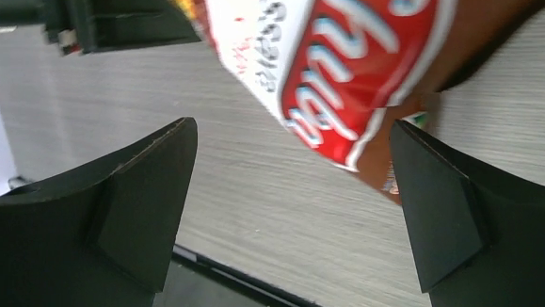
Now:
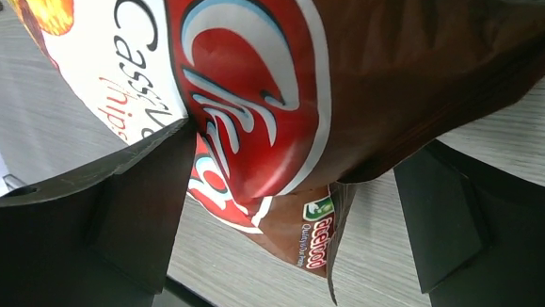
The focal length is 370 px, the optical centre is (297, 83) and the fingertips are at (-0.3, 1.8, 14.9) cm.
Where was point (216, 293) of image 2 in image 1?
[255, 261]
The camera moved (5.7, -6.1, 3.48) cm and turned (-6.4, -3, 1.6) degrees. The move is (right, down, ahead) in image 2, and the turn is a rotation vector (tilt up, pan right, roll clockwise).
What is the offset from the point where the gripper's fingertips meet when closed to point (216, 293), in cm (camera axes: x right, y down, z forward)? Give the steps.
Match in image 1: (255, 261)
Lens distortion: small
Without the rotation = (255, 261) rotated by (6.4, 3, -1.6) degrees = (280, 213)
Disparity in y = 213 - 293 = -80 px
Pixels from centre = 213 - 83 = 130 px
Depth = (focal length × move down - pixels from centre × move ahead) / disparity = (370 × (-6.1) - 130 × 3.48) / (-80) = (-2257 - 452.4) / (-80) = -2709.4 / (-80) = 33.9 cm
Right of the camera ≈ -7.5 cm
Down from the camera ≈ 19.5 cm
From the fingertips = (right, down, depth) - fingertips = (-7.5, 19.5, 33.9) - (-0.3, 1.8, 14.9) = (-7.2, 17.7, 19.0) cm
Between the fingers? no
